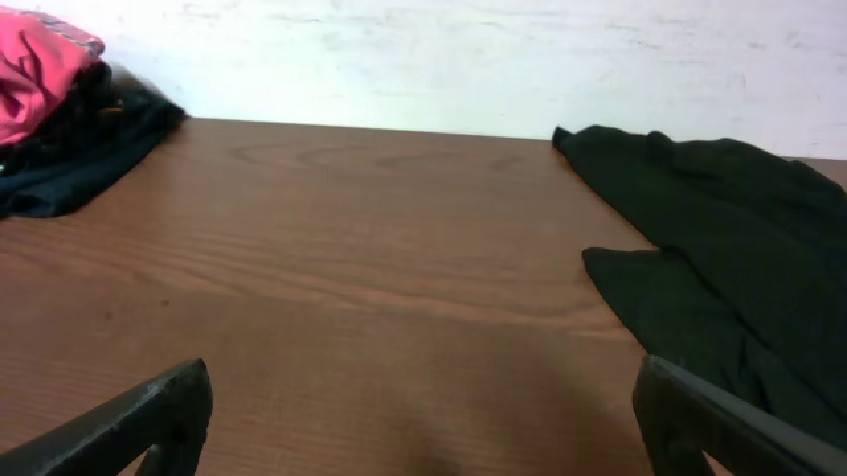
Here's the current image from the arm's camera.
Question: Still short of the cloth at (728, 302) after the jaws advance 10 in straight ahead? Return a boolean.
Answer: False

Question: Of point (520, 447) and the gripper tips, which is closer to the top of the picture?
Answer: The gripper tips.

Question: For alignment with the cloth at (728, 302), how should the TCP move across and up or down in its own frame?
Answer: Right by 227 mm, down by 103 mm.

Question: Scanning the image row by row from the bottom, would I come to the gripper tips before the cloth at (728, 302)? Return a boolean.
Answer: True.

